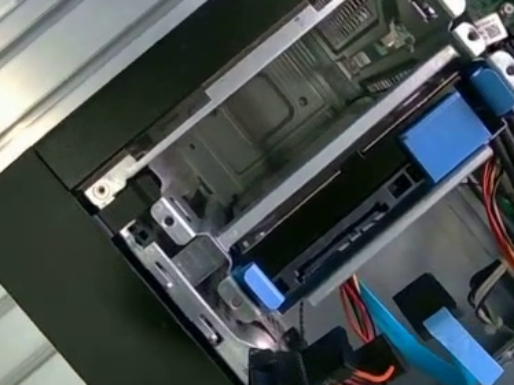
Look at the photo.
depth reading for the disk:
19.2 centimetres
distance from camera to the blue handle:
18.8 centimetres
the blue handle - width:
2.6 centimetres
